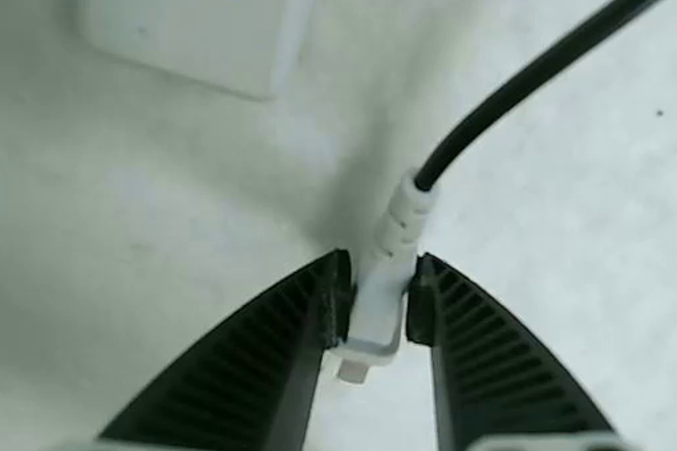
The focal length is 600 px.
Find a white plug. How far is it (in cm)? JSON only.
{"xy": [386, 259], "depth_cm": 11.7}
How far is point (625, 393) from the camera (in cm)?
15.3
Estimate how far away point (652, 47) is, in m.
0.100
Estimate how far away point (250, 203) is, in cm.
12.2
